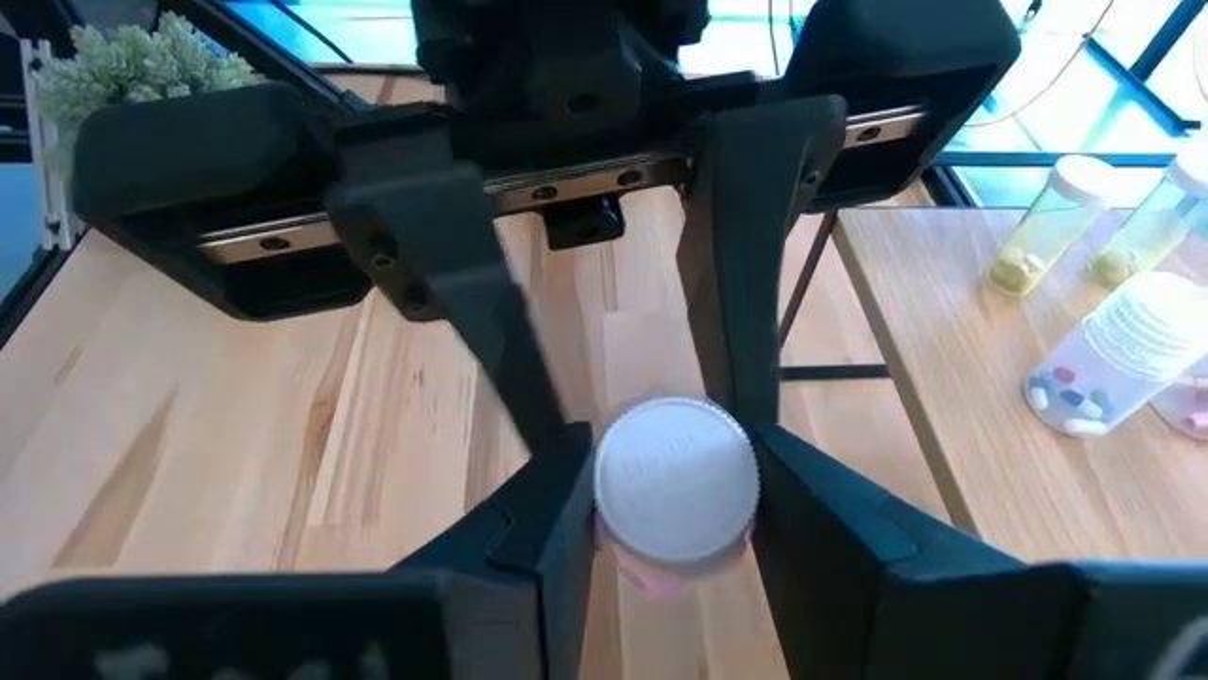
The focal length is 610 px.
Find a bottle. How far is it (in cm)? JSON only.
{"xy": [1071, 201], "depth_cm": 24.6}
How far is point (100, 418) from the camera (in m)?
0.376
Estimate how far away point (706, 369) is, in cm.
14.9
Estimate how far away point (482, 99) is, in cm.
13.0
